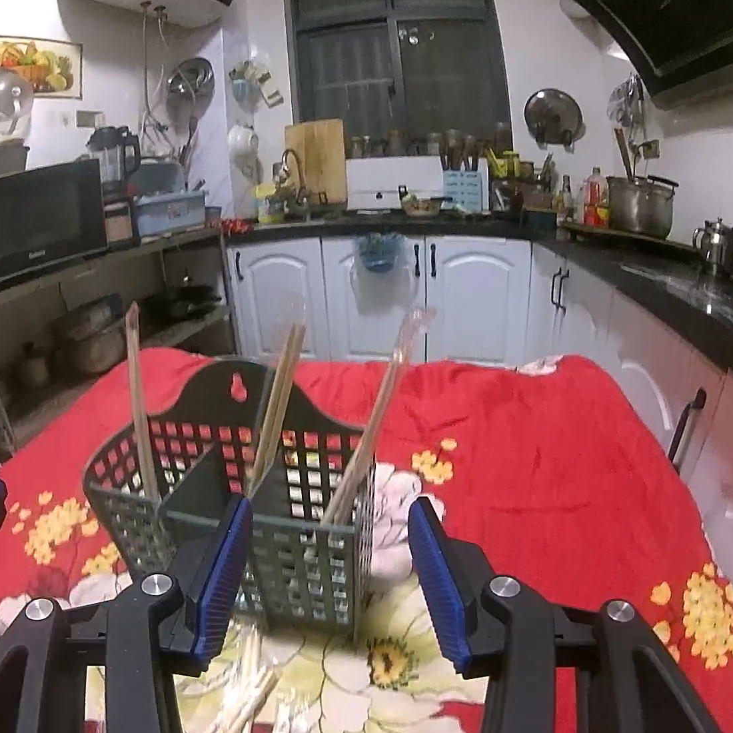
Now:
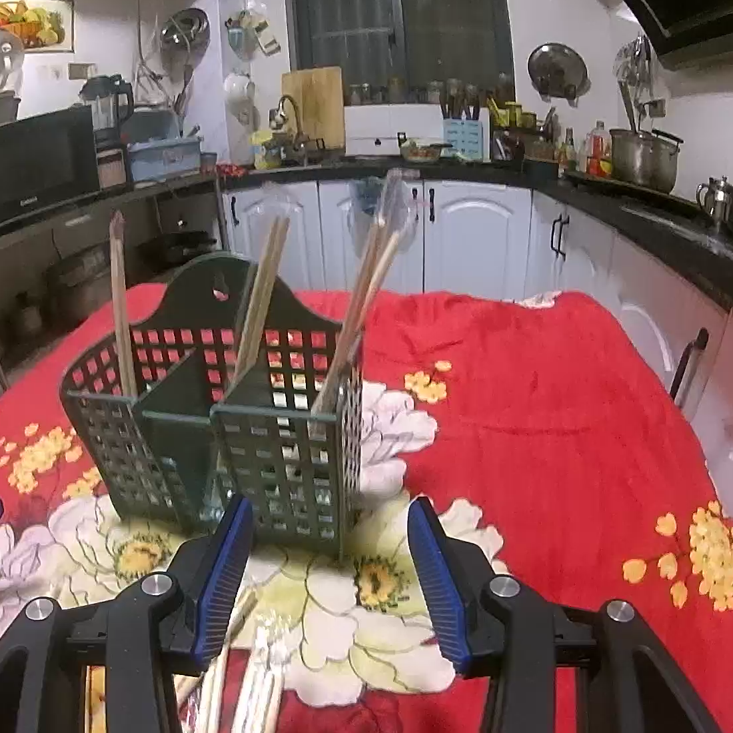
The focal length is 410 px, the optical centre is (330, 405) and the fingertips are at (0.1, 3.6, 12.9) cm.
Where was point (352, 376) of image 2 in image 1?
[368, 483]
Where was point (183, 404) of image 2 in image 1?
[205, 503]
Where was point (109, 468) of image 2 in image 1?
[130, 552]
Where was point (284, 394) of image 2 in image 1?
[300, 489]
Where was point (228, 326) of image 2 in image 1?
[245, 424]
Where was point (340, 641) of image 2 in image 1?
[355, 716]
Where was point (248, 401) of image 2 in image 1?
[269, 508]
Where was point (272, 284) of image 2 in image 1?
[289, 388]
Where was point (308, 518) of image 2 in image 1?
[325, 606]
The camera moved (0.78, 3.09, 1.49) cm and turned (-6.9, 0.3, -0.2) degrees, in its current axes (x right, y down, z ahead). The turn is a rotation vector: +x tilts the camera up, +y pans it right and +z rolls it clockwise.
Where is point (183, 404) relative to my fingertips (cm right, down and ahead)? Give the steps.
Same point in image 1: (205, 503)
Lens distortion: too large to triangulate
Estimated depth ≈ 24.5 cm
Right of the camera ≈ -9.2 cm
Down from the camera ≈ -0.1 cm
Offset = (right, down, depth) − fingertips = (-9.2, -0.1, 24.5) − (0.1, 3.6, 12.9) = (-9.3, -3.7, 11.6) cm
Between the fingers? no
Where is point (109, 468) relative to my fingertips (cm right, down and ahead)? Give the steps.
Same point in image 1: (130, 552)
Lens distortion: too large to triangulate
Estimated depth ≈ 24.7 cm
Right of the camera ≈ -15.0 cm
Down from the camera ≈ 4.2 cm
Offset = (right, down, depth) − fingertips = (-15.0, 4.2, 24.7) − (0.1, 3.6, 12.9) = (-15.1, 0.6, 11.8) cm
Between the fingers? no
